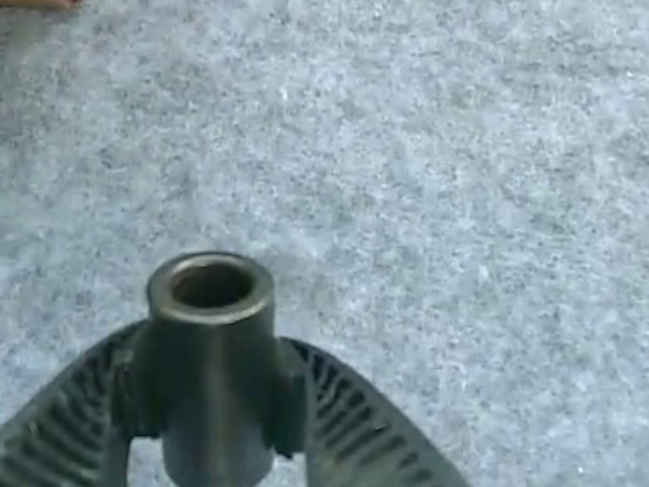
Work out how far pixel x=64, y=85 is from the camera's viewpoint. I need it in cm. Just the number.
17.4
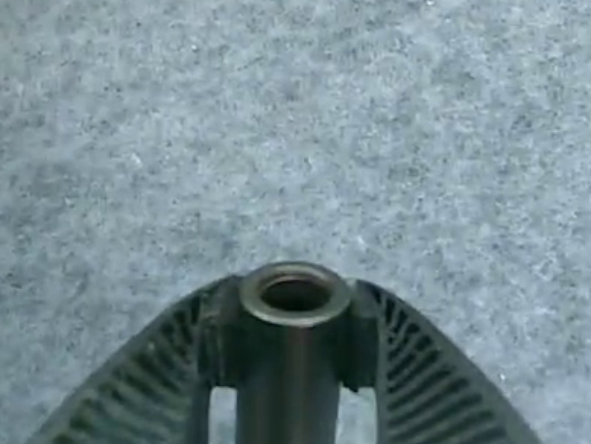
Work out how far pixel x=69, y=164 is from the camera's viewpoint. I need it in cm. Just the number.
18.8
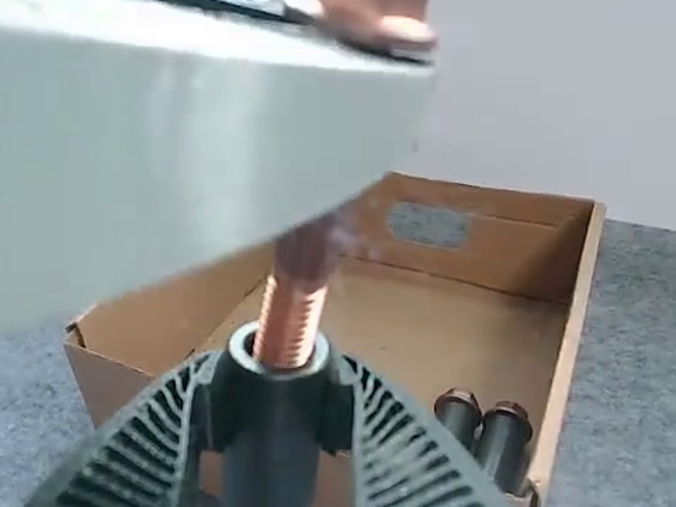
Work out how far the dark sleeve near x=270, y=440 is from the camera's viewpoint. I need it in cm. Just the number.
11.3
